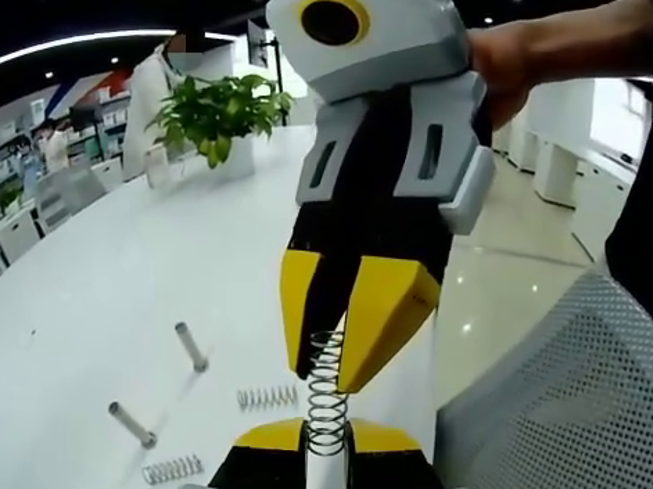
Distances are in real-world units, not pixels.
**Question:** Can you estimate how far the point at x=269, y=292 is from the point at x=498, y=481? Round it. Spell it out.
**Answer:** Twelve inches

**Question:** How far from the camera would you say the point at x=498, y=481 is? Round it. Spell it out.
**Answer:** Five inches

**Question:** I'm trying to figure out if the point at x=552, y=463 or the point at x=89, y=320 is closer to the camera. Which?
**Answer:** The point at x=552, y=463

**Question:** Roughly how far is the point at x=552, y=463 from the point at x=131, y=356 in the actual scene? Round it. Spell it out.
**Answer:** Sixteen inches

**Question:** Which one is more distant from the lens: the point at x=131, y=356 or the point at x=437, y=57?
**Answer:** The point at x=131, y=356

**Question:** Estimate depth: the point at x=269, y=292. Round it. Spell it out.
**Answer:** Fourteen inches

